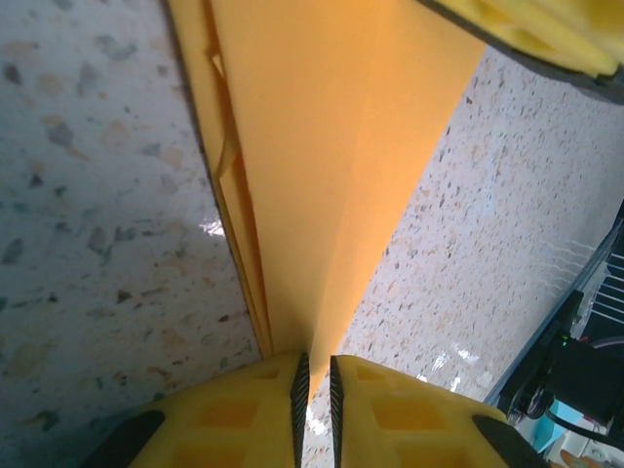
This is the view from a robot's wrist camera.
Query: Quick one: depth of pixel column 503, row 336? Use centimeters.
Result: about 25.2 cm
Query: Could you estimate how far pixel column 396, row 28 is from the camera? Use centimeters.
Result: about 7.3 cm
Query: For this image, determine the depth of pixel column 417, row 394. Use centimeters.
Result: about 6.9 cm
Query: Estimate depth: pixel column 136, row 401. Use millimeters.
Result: about 64 mm
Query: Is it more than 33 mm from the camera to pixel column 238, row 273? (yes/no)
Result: yes
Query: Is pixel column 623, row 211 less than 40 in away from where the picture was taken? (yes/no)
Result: yes
